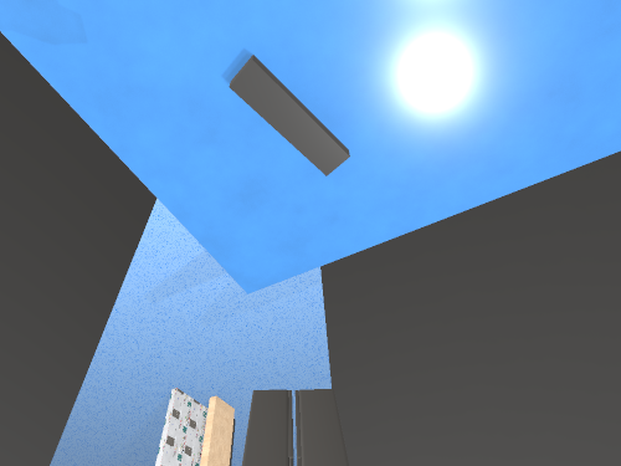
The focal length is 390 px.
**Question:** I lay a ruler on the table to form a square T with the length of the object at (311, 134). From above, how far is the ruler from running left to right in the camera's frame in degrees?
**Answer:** about 40 deg

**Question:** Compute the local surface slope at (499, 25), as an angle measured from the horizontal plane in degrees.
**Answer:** about 0 deg

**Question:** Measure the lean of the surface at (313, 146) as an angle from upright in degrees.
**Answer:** about 90 deg

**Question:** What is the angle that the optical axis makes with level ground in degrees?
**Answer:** about 50 deg

